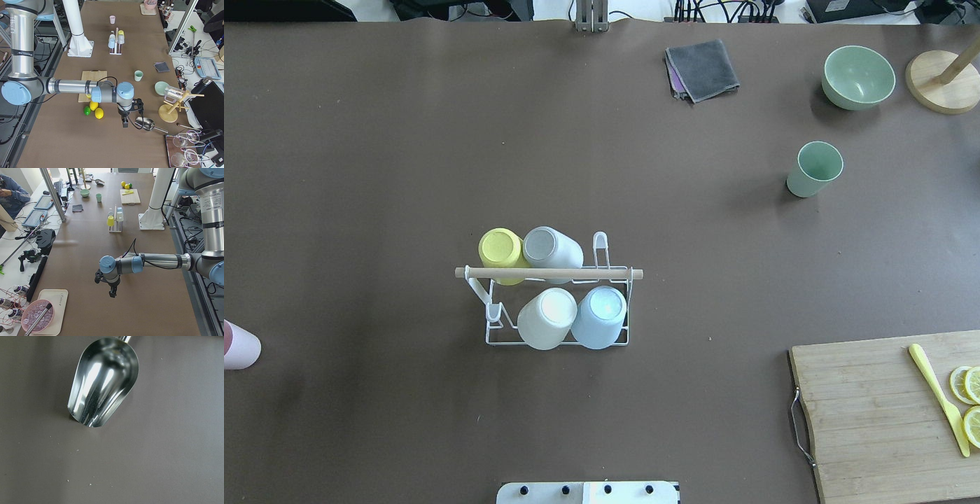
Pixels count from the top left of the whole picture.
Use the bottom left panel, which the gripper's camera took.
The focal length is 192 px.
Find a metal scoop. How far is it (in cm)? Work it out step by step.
Location: (102, 381)
Opposite edges: (76, 370), (131, 388)
Apparent size = √((131 − 76)² + (388 − 370)²) = 58 px
True size ≈ 9.8 cm
Distance = focal length × true size ÷ apparent size = 192 × 9.8 ÷ 58 = 32.4 cm
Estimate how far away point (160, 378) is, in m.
0.36
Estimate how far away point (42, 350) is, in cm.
34.3
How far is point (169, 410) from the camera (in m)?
0.36
